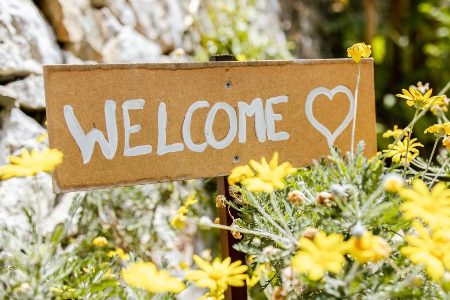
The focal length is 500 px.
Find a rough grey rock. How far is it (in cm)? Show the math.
Location: (131, 48)
Edges: (103, 46), (161, 51)
Span in the image = sqrt((161 - 103)^2 + (51 - 46)^2) = 58 px
Actual span: about 9.7 cm
Depth = focal length * actual span / span in the image = 500 * 9.7 / 58 = 83.6 cm
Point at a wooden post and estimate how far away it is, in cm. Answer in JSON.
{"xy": [226, 236], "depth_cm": 51.9}
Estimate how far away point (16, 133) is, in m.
0.628
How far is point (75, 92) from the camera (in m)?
0.472
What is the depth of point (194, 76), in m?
0.508
